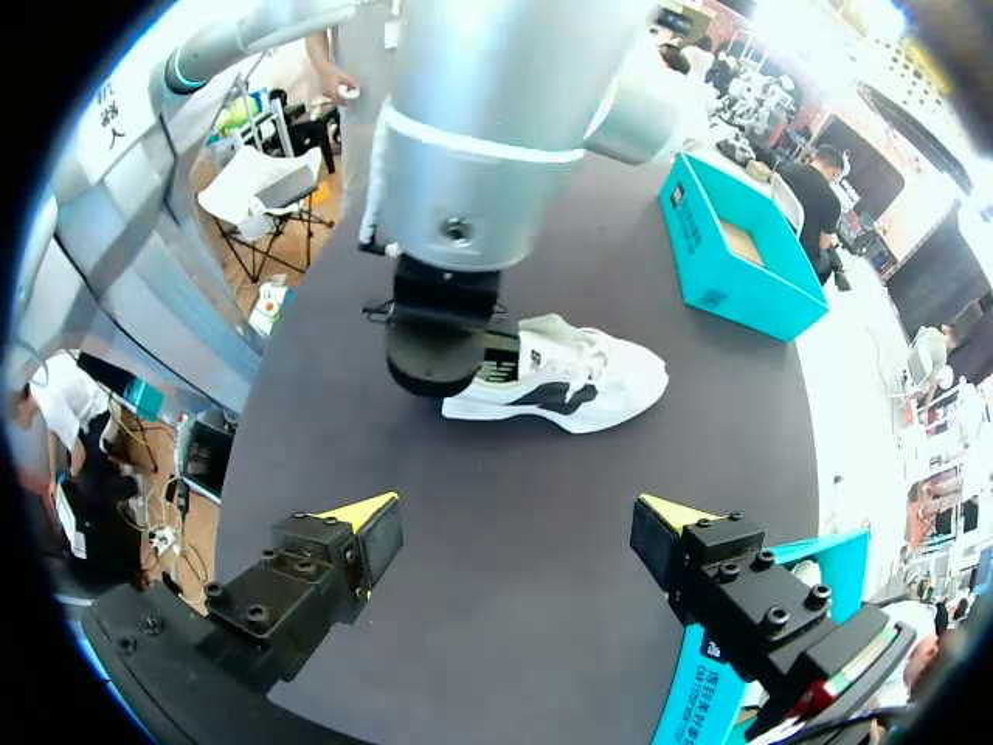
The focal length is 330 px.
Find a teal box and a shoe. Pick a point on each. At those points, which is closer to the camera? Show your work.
Teal box: at (773, 298), depth ≈ 43.0 cm
Shoe: at (587, 381), depth ≈ 33.3 cm
Compare the depths: 33.3 < 43.0
Closer: shoe
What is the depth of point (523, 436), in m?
0.38
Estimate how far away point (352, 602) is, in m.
0.07
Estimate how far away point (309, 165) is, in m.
1.11
